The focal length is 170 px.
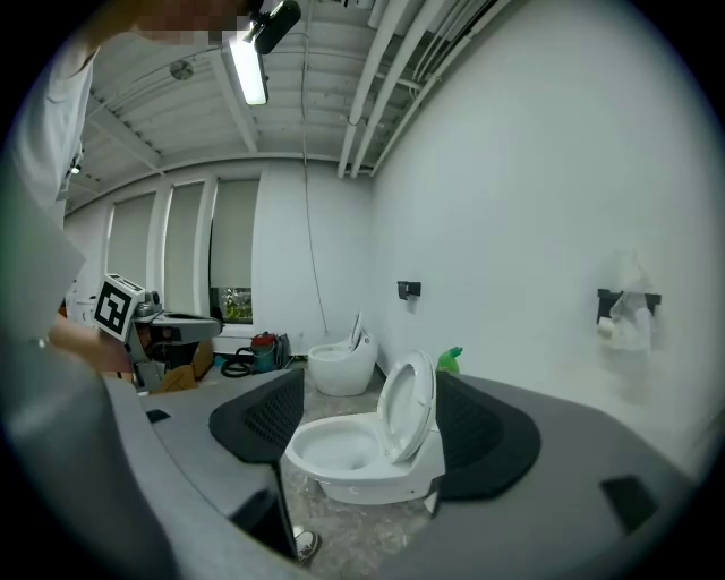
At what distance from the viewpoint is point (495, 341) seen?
597 millimetres

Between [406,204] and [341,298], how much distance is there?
4.567 feet

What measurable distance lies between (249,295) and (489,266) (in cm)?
266.0

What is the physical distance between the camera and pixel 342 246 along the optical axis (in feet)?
7.286

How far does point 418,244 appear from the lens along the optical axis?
1.209 metres

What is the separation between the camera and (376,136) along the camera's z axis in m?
1.787

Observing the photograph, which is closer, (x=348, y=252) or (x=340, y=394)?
(x=340, y=394)

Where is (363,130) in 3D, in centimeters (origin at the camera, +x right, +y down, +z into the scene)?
(-0.7, -189.5, 165.8)

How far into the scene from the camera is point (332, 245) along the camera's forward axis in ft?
7.202

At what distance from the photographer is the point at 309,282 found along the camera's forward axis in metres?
2.154

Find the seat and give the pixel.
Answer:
[409, 409]

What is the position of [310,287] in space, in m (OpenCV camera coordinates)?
(-0.682, 0.013, 2.158)

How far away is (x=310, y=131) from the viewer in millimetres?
1650

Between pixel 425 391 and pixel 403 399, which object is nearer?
pixel 425 391

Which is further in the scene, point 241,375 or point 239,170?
point 239,170

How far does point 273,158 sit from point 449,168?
241.6 centimetres

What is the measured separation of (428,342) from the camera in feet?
3.481

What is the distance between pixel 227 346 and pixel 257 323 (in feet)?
1.902
